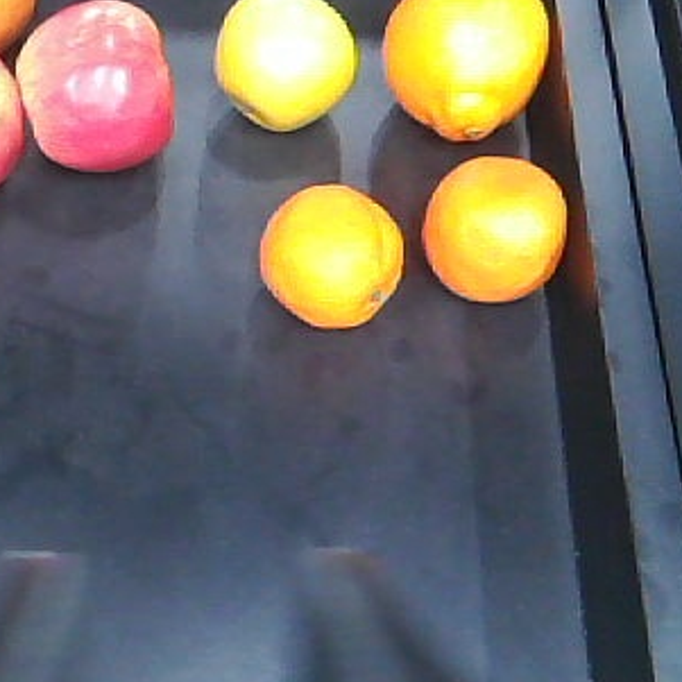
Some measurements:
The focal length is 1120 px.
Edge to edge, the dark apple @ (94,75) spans 8 cm.
